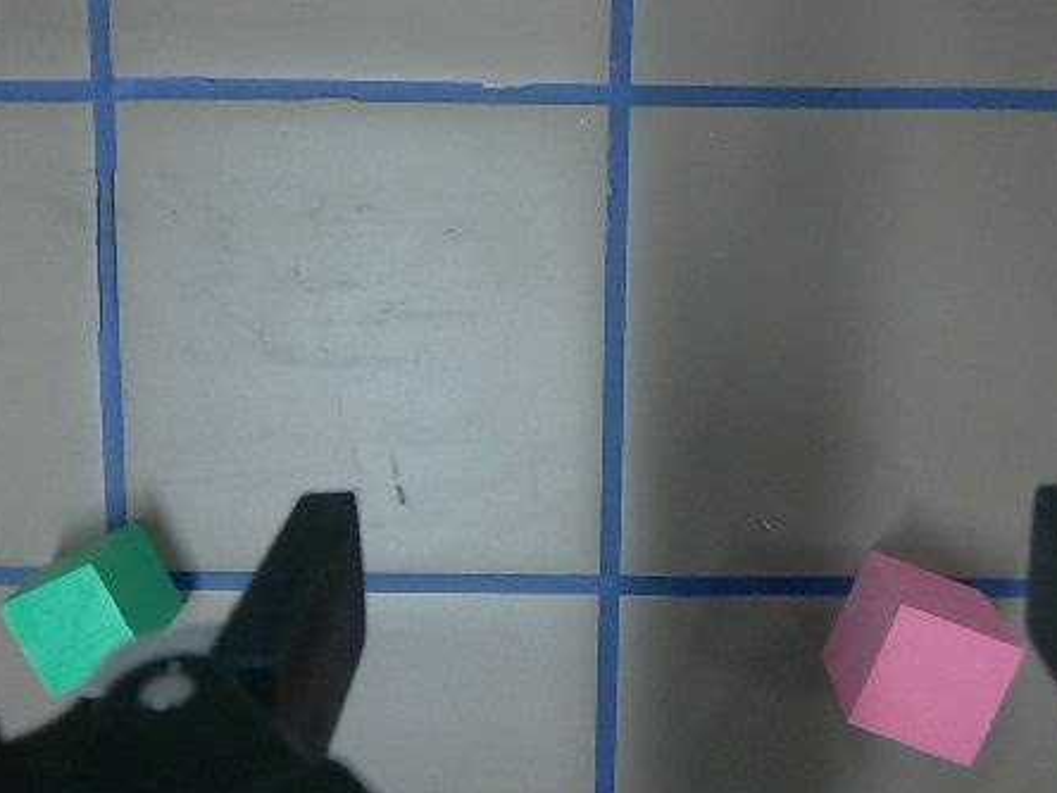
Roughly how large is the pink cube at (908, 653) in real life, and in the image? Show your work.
Physical span ≈ 8.0 cm
Opposite edges: (837, 625), (1005, 692)
Apparent span = sqrt((1005 - 837)^2 + (692 - 625)^2) = 181 px
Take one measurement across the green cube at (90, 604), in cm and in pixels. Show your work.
Physical span ≈ 4.9 cm
Opposite edges: (60, 558), (119, 647)
Apparent span = sqrt((119 - 60)^2 + (647 - 558)^2) = 107 px
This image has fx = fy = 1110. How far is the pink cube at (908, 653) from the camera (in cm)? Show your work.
Depth = focal length * physical span / apparent span = 1110 * 8.0 / 181 = 49.1 cm
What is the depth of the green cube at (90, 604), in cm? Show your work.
Depth = focal length * physical span / apparent span = 1110 * 4.9 / 107 = 50.8 cm
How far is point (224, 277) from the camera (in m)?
0.520
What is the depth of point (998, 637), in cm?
48.3
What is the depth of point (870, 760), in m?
0.552
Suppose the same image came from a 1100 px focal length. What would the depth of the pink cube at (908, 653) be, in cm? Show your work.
Depth = focal length * physical span / apparent span = 1100 * 8.0 / 181 = 48.6 cm
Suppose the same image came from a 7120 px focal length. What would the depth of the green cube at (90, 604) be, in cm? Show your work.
Depth = focal length * physical span / apparent span = 7120 * 4.9 / 107 = 326.1 cm
